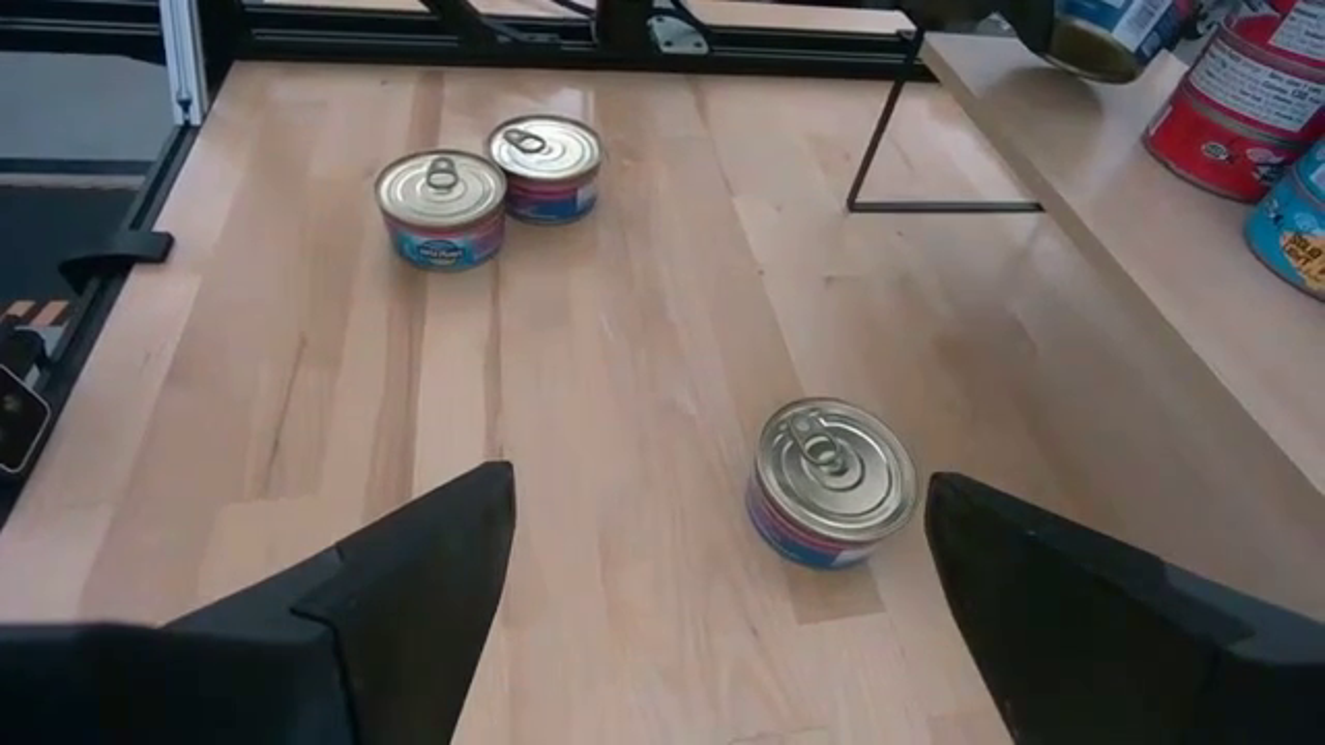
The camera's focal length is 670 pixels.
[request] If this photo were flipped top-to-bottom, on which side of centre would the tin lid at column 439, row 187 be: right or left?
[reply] left
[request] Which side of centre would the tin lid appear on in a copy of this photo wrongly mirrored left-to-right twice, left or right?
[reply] left
